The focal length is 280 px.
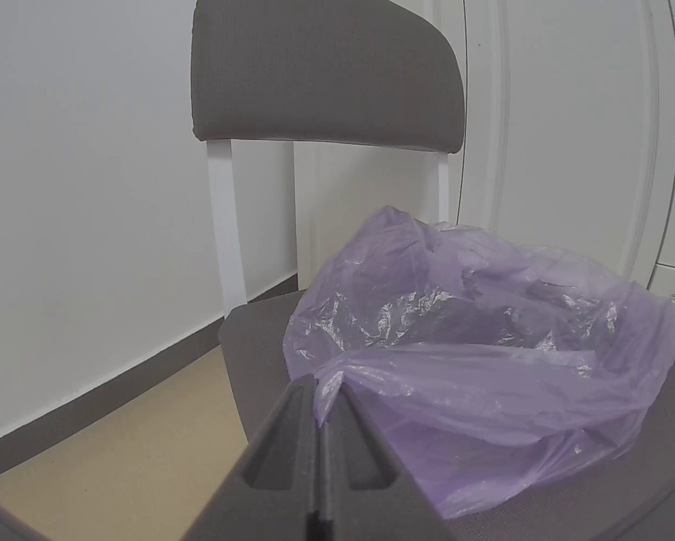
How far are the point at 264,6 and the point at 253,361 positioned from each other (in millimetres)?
327

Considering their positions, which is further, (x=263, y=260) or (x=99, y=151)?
(x=263, y=260)

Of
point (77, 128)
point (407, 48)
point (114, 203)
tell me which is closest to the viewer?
point (407, 48)

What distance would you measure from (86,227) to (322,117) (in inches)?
21.23

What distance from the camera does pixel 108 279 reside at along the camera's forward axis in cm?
51.4

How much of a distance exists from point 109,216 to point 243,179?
344mm

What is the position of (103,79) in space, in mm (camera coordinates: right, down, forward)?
(-473, -376, 373)

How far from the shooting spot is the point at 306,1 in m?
0.214

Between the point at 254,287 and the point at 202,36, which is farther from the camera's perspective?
the point at 254,287

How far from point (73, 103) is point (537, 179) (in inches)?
34.60

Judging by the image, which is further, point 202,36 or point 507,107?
point 507,107

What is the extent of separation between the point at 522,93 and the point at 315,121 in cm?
38.7

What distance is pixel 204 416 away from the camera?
0.606m

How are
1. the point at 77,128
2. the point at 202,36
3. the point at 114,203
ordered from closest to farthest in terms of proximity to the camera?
the point at 202,36 < the point at 77,128 < the point at 114,203

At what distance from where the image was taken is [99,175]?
0.440 metres

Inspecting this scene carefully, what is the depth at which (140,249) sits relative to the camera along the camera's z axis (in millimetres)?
569

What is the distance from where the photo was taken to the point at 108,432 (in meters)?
0.503

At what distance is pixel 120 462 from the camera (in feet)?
1.462

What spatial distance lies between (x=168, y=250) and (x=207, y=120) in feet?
1.740

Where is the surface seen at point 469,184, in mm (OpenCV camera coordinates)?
(248, -155, 484)

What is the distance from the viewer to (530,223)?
454 millimetres

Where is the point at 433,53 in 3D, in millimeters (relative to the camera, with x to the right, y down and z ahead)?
(143, -300, 319)

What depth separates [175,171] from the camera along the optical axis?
59.3 cm
